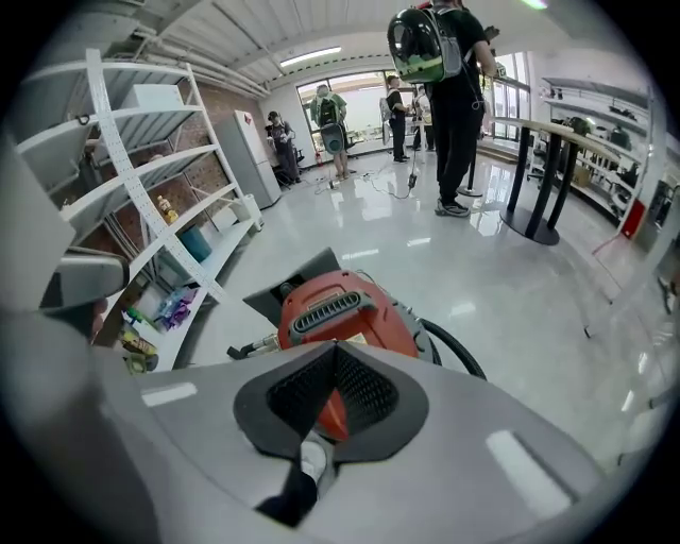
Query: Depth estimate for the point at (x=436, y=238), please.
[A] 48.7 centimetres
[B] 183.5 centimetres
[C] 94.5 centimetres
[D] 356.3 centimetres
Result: C
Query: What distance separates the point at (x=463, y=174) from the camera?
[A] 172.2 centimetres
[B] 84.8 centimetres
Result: B
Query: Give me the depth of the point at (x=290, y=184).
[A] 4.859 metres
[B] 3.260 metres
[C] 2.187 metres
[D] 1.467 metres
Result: B
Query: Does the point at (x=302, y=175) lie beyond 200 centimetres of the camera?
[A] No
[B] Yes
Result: B
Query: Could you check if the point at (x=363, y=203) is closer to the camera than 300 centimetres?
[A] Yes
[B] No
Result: A
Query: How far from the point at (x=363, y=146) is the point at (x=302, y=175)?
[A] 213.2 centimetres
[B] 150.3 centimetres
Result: A
